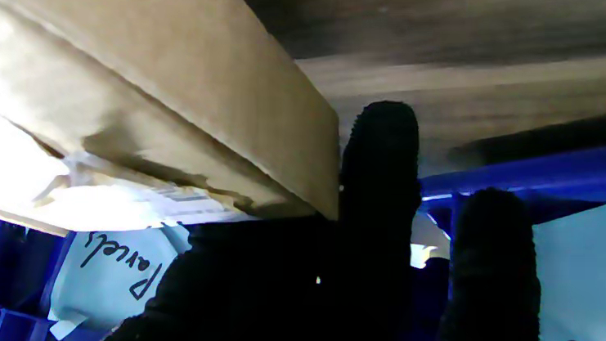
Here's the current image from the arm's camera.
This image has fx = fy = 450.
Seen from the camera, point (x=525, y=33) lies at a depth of 0.111 m.
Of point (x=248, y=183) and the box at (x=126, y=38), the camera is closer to the box at (x=126, y=38).
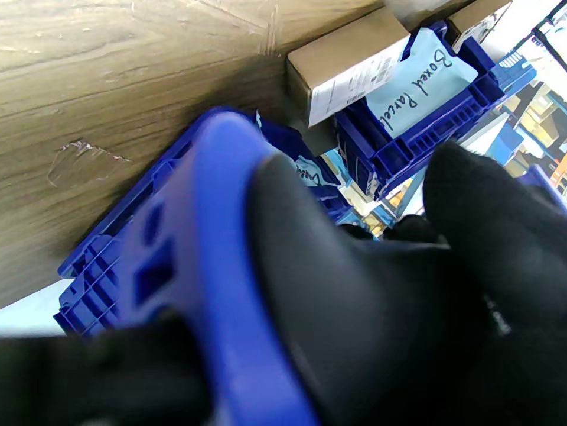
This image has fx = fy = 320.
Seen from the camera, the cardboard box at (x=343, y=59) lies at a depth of 0.308 m.
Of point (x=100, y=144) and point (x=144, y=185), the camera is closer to point (x=100, y=144).
